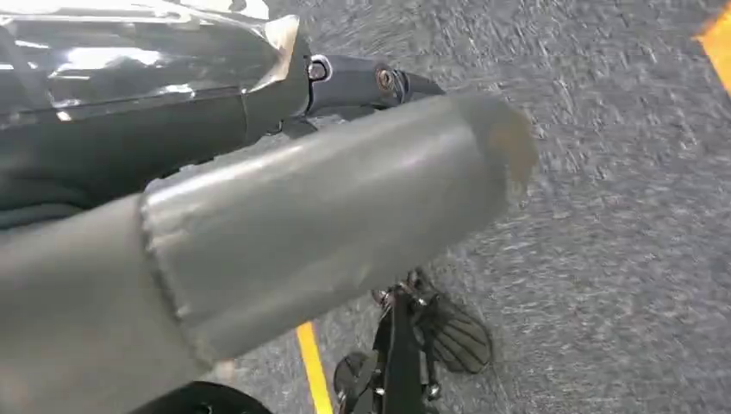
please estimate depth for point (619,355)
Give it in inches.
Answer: Approximately 5.7 inches.
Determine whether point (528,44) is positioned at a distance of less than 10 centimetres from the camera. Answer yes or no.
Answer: No.
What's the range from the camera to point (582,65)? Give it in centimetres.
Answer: It's about 15.0 centimetres away.
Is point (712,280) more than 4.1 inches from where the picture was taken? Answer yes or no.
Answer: Yes.
